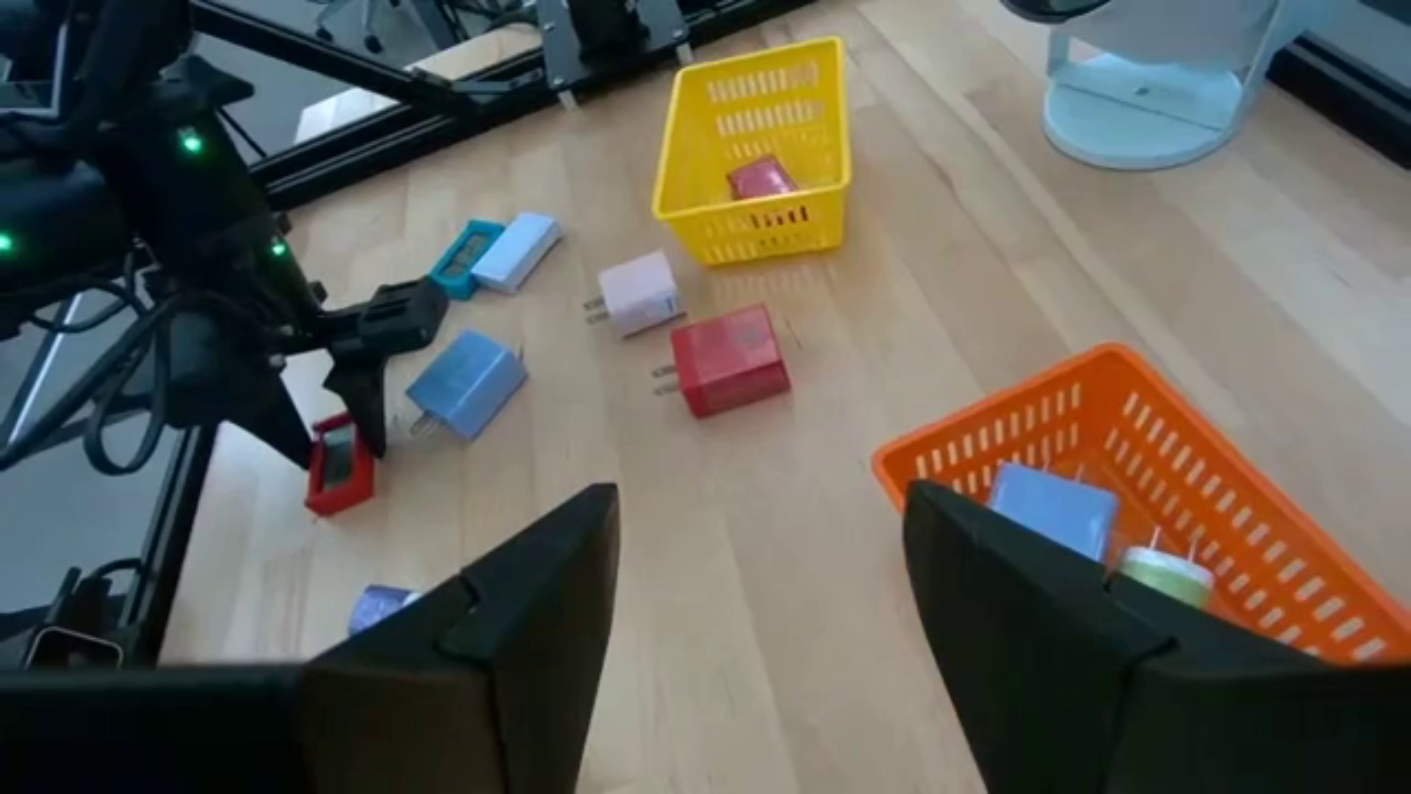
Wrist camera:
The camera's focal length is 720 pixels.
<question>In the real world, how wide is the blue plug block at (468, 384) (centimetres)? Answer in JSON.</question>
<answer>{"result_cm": 4.9}</answer>
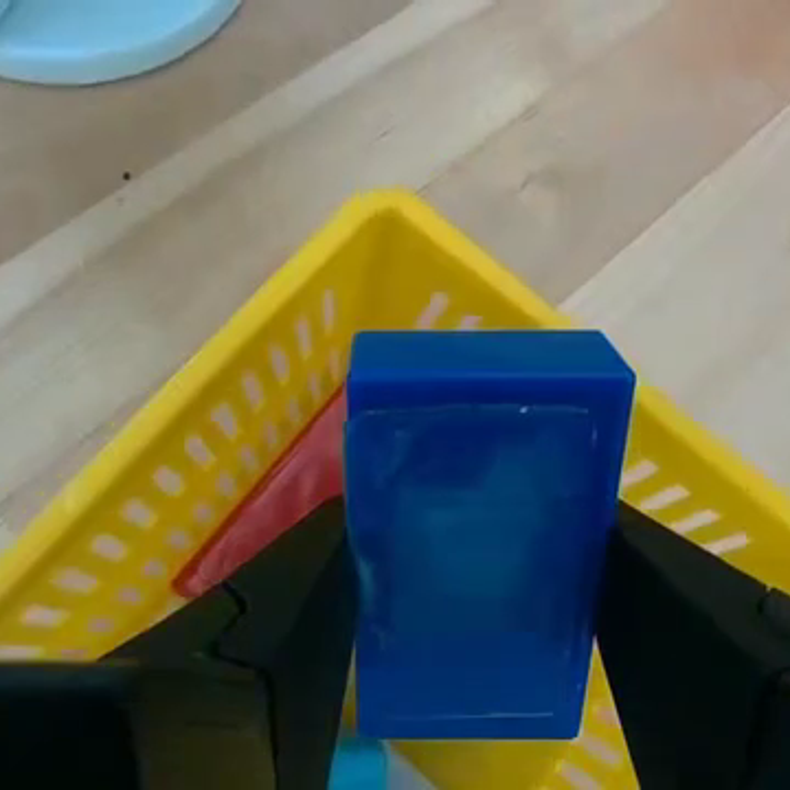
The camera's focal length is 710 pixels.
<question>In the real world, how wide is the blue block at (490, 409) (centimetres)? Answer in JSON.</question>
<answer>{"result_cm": 3.3}</answer>
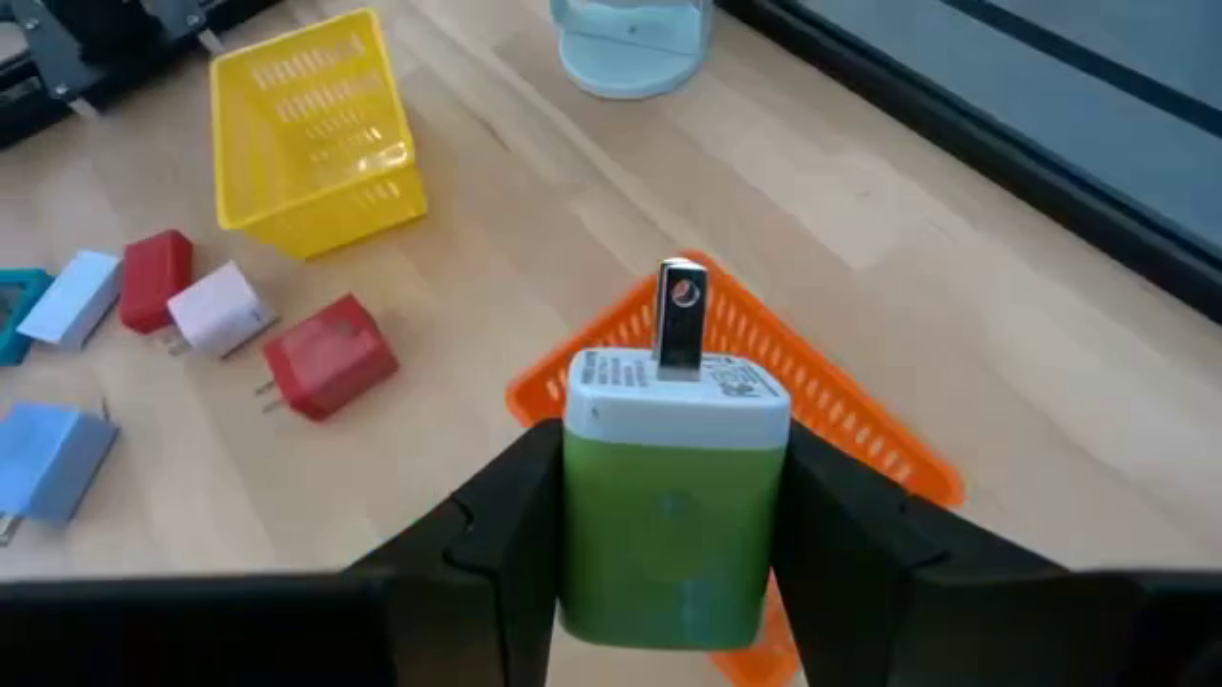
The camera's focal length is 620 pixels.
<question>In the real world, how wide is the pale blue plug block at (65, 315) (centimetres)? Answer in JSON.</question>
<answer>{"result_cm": 3.4}</answer>
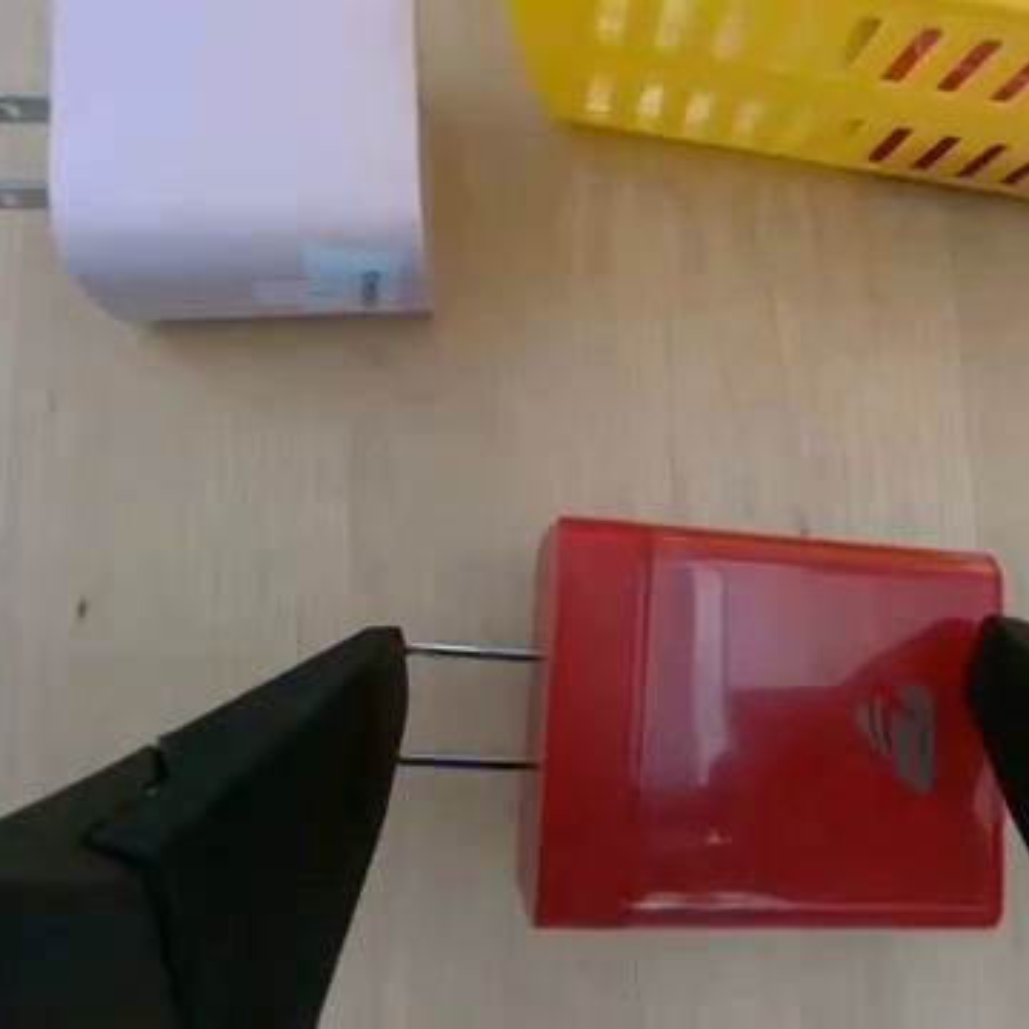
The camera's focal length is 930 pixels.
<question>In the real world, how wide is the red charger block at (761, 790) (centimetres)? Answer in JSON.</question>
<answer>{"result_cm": 5.0}</answer>
